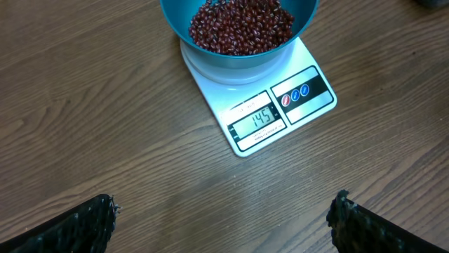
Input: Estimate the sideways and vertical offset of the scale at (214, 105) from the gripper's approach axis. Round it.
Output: 0.01 m left, then 0.03 m down
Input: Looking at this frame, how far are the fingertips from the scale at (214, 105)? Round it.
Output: 0.21 m
